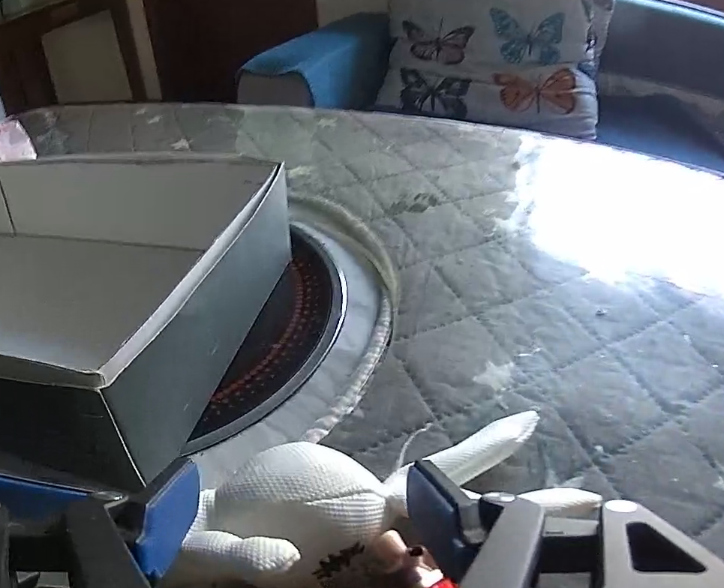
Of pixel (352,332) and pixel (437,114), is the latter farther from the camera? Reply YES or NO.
YES
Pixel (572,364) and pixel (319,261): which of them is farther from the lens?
Pixel (319,261)
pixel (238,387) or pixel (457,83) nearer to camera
Pixel (238,387)
